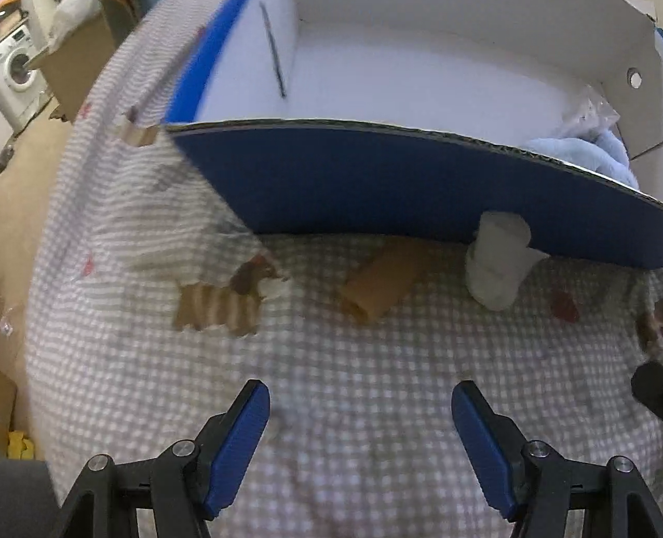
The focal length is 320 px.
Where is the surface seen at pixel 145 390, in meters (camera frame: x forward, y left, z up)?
(0.140, 0.100, -0.061)

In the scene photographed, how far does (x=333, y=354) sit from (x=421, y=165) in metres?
0.094

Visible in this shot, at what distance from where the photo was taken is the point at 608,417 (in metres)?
0.114

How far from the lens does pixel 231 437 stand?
78mm

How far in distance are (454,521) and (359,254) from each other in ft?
0.456

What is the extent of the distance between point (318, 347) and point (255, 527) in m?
0.086

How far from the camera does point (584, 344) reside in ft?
0.479

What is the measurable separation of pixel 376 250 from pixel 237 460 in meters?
0.125

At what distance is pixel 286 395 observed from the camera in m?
0.132

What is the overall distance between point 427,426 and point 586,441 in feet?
0.307

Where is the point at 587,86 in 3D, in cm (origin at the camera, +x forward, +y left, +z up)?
(21.2, -25.7, 20.2)

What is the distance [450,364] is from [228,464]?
114 millimetres

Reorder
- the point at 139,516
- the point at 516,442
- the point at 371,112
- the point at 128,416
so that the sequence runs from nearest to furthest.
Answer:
the point at 516,442 < the point at 139,516 < the point at 128,416 < the point at 371,112

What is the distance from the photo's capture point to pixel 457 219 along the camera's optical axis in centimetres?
13.8

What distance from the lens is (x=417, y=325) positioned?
157 millimetres

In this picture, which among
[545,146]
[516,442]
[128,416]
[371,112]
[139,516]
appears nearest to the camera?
[516,442]

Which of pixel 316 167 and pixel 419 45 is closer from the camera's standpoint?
pixel 316 167

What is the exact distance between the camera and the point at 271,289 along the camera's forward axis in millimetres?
161

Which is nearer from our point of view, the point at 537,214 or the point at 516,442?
the point at 516,442

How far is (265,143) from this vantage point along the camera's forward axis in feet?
0.290

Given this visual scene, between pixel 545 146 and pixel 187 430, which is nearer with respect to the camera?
pixel 187 430

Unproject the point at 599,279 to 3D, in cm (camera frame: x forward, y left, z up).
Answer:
(17.1, -19.2, -0.2)

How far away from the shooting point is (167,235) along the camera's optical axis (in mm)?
182
